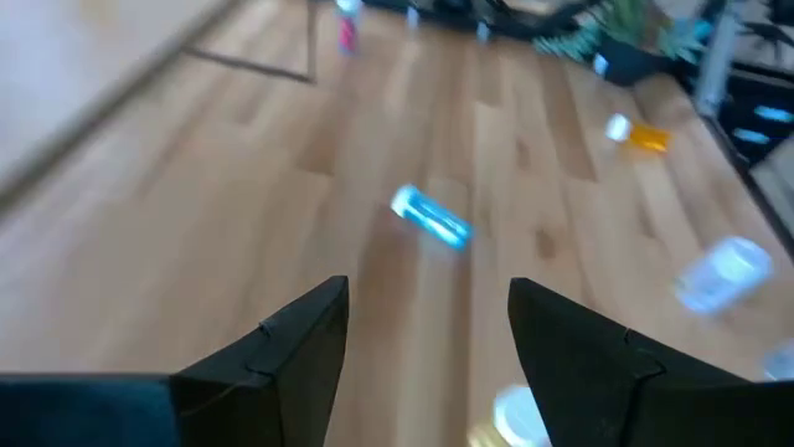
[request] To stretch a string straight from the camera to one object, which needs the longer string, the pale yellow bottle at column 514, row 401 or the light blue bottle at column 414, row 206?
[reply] The light blue bottle.
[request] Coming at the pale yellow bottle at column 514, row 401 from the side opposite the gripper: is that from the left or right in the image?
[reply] Right.
